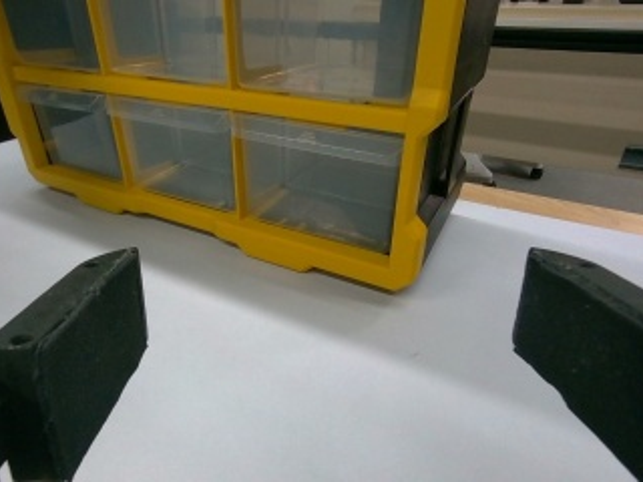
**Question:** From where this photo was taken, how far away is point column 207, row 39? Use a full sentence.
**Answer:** In this image, the depth of point column 207, row 39 is roughly 27.7 centimetres.

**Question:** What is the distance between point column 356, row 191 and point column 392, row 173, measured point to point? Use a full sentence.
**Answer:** The direct distance between point column 356, row 191 and point column 392, row 173 works out to 2.9 centimetres.

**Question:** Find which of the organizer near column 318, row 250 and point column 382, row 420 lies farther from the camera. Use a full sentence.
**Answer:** Of the organizer near column 318, row 250 and point column 382, row 420, the more remote from the camera is the organizer near column 318, row 250.

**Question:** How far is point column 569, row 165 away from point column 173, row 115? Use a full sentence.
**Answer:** distance from point column 569, row 165 to point column 173, row 115 is roughly 130.3 centimetres

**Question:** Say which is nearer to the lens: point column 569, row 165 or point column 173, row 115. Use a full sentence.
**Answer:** Measured from the camera, the closer of point column 569, row 165 and point column 173, row 115 is point column 173, row 115.

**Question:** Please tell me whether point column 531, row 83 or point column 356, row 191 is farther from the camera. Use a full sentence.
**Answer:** In this photo, of point column 531, row 83 and point column 356, row 191, the more distant one is point column 531, row 83.

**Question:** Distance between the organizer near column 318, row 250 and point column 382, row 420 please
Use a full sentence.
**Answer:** The direct distance between the organizer near column 318, row 250 and point column 382, row 420 works out to 12.1 centimetres.

